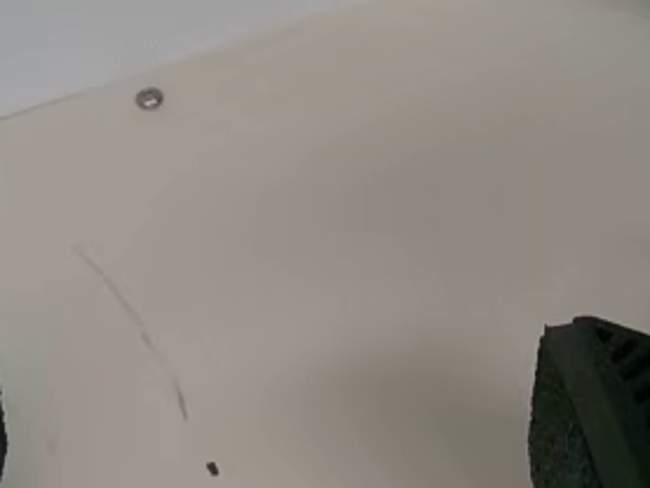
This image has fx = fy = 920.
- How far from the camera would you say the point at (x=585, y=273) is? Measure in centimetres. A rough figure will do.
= 44
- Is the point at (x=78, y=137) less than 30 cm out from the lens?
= Nope
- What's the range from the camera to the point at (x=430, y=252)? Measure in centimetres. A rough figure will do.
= 44
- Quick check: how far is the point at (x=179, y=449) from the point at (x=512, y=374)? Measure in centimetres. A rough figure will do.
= 15
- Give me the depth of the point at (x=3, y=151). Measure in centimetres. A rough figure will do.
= 48
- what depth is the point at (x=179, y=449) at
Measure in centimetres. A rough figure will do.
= 39
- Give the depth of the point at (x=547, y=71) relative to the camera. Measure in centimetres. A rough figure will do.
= 50
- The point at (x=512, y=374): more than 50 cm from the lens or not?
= Nope
